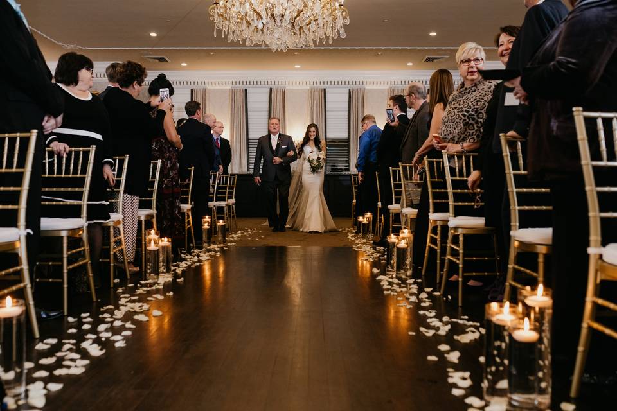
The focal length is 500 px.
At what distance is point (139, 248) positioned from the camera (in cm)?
437

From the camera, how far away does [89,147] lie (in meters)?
3.14

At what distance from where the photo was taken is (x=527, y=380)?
1.36 m

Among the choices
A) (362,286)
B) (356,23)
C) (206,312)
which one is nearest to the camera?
(206,312)

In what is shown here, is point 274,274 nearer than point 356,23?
Yes

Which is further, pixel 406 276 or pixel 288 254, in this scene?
pixel 288 254

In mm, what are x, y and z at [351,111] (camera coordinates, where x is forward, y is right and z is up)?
(11555, 1002, 2175)

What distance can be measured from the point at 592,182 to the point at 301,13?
5094 millimetres

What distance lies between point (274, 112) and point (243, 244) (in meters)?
6.13

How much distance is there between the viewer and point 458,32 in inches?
325

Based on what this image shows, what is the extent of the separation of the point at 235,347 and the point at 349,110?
994cm

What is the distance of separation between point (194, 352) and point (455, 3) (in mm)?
6478

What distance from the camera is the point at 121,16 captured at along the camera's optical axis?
24.6ft

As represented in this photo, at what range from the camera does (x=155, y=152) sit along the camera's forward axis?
4504mm

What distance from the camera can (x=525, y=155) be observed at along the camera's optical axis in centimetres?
269

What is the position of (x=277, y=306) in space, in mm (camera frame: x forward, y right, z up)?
(2932, -183, -590)

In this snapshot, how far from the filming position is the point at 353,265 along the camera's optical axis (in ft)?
14.4

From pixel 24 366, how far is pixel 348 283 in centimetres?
240

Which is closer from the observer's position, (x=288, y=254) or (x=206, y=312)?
(x=206, y=312)

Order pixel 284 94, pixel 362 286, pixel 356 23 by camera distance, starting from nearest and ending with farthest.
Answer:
1. pixel 362 286
2. pixel 356 23
3. pixel 284 94

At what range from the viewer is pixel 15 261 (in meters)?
2.67

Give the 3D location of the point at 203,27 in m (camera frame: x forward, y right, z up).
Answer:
(8.03, -1.69, 2.85)

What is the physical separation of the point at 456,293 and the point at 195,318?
1.66 m
